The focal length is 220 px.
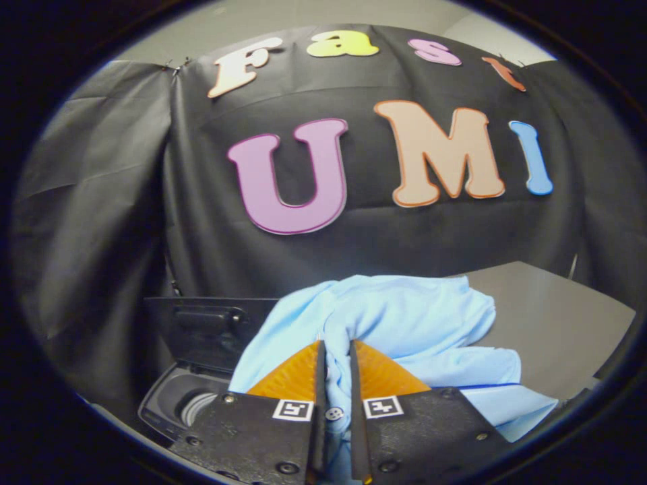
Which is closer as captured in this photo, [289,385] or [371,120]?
[289,385]

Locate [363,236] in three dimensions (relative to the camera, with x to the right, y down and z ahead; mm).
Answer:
(93, -17, 506)

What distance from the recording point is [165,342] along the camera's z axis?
0.39 meters

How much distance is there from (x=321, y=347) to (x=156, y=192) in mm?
642

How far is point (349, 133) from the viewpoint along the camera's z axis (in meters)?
0.44

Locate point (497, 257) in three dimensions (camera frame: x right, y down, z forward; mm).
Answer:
(468, 42, 460)

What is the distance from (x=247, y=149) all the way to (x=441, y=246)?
1.822 feet

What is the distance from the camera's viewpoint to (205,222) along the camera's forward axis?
0.56 metres

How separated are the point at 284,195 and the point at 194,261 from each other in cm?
33.1

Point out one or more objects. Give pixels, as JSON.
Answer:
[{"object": "light blue garment", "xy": [416, 323]}, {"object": "small dark washing machine", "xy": [173, 403]}]

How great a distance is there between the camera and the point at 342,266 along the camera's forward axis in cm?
53.6

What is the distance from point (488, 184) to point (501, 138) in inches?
7.37

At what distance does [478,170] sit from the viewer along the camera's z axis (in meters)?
0.41

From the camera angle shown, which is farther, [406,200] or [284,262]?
[284,262]

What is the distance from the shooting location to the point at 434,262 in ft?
1.61

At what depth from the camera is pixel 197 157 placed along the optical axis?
51.8 cm

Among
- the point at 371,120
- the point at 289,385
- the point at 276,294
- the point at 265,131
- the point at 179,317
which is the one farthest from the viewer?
the point at 276,294

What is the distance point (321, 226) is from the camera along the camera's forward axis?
51.7cm
